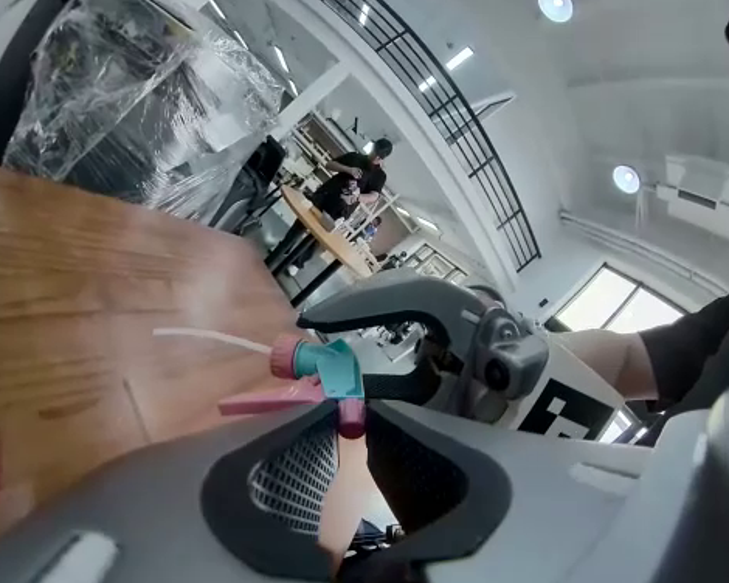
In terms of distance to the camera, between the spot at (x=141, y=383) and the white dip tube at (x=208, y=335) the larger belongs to the white dip tube at (x=208, y=335).
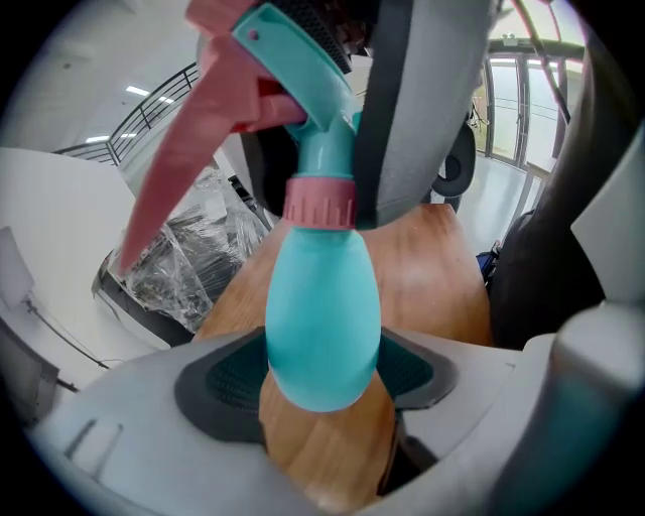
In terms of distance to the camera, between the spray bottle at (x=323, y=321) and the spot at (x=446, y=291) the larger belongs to the spot at (x=446, y=291).
